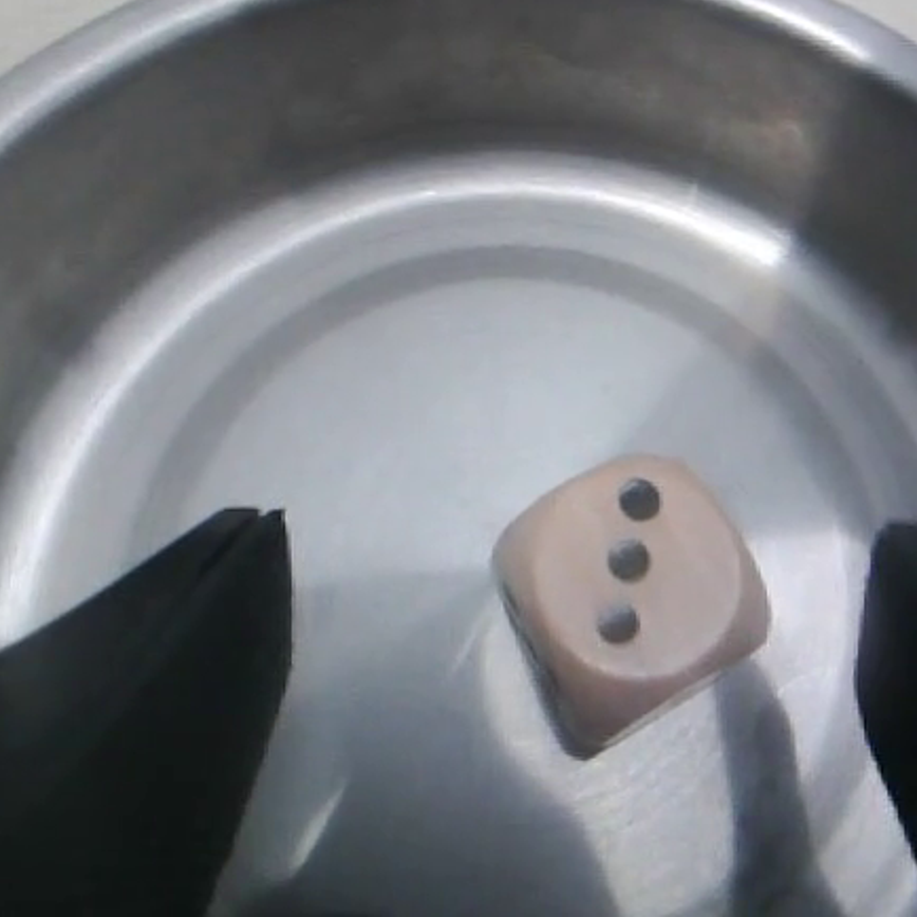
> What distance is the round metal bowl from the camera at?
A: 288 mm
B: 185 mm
B
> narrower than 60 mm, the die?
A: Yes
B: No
A
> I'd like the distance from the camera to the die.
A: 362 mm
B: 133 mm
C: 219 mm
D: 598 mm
B
